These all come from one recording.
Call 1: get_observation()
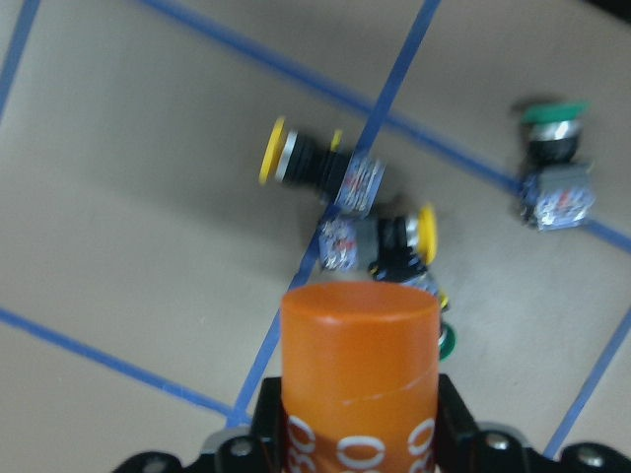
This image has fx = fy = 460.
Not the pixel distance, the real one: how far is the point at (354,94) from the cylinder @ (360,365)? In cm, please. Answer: Looks like 24.8 centimetres.
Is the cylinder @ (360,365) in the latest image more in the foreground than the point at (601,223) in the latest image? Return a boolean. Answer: true
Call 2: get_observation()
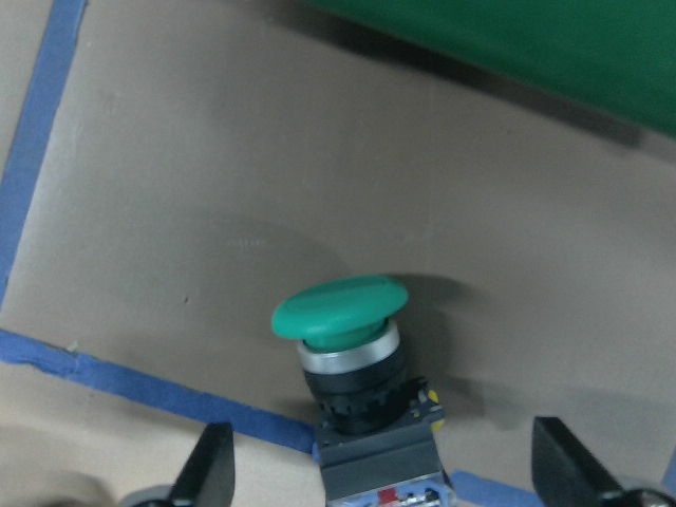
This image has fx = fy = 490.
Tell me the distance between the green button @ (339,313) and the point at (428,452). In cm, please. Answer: The distance is about 4.8 centimetres.
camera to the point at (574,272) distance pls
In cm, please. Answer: Estimated at 16.7 centimetres.
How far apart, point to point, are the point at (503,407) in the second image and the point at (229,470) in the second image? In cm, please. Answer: ~9.4 centimetres
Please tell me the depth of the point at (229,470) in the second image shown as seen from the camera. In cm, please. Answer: Around 14.1 centimetres.
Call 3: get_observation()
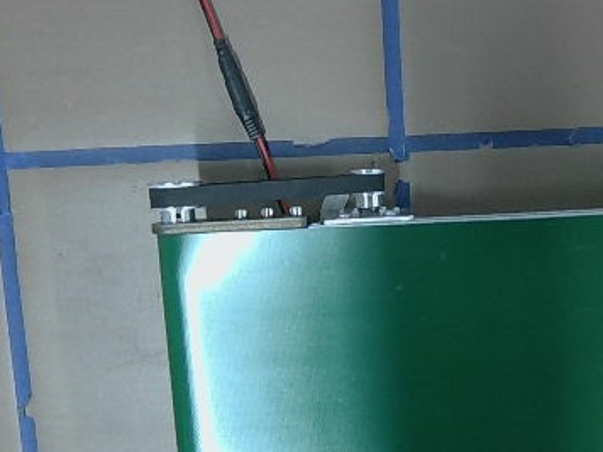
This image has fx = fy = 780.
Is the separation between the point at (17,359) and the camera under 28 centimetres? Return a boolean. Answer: false
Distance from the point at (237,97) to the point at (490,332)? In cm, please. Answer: ~20.2 centimetres
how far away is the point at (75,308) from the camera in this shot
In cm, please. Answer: It's roughly 50.6 centimetres from the lens.
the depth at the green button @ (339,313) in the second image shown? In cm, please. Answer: The depth is 13.5 centimetres.
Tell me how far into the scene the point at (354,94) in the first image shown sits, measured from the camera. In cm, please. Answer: The depth is 32.6 centimetres.
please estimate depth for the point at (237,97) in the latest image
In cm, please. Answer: Around 47.3 centimetres.
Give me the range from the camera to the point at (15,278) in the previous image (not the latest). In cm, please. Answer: It's 15.3 centimetres away.
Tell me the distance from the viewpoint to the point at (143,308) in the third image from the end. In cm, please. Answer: Depth: 35.4 centimetres.
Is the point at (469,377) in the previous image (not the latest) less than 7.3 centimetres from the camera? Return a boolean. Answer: false
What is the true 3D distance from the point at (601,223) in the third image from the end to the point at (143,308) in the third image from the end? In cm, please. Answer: Around 35.4 centimetres, point to point.
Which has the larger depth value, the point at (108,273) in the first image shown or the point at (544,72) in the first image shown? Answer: The more distant is the point at (108,273) in the first image shown.
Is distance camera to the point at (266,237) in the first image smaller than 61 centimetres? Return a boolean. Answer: true
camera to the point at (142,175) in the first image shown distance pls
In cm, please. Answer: It's about 33.7 centimetres away.
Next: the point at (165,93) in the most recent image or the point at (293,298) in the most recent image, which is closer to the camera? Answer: The closer one is the point at (293,298) in the most recent image.
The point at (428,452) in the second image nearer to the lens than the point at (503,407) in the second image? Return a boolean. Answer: true
